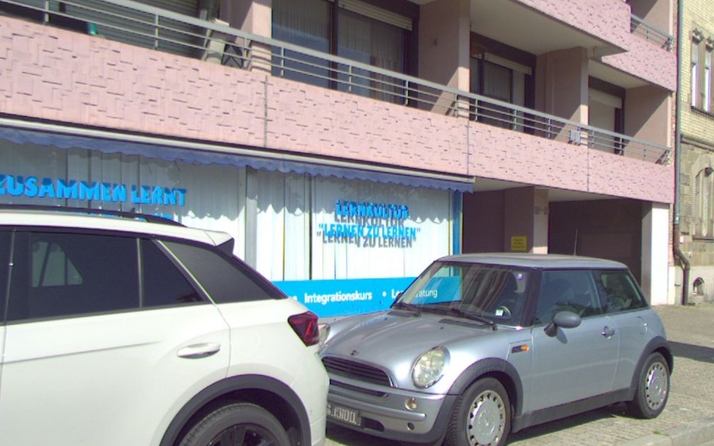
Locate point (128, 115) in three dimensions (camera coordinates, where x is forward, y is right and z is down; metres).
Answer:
(7.65, -2.52, -1.14)

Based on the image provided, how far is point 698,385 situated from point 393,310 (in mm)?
4511

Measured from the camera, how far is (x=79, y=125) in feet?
23.3

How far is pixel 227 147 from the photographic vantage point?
8.37 meters

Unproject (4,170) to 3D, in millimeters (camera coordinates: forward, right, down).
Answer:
(7074, -3633, -521)

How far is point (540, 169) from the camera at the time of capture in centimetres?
1365

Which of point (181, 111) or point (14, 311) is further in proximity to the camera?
point (181, 111)

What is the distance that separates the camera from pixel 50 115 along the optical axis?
275 inches

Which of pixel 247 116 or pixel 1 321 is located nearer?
pixel 1 321

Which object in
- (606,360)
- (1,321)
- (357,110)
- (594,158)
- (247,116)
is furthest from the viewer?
(594,158)

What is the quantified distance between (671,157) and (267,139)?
13.1 m

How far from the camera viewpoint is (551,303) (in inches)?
244

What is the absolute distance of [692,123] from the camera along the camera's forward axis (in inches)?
752

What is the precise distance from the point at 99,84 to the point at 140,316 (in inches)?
202

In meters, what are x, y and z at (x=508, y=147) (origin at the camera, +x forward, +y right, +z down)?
(12.91, 2.74, -1.31)

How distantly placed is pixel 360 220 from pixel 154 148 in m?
3.73

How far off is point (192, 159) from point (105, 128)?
1491 millimetres

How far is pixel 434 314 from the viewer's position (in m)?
5.45

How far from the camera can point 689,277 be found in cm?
1867

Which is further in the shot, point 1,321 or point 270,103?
point 270,103

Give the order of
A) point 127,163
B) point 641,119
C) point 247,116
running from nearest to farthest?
1. point 127,163
2. point 247,116
3. point 641,119

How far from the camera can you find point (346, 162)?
9794 millimetres

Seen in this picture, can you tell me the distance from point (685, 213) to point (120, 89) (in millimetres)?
15803
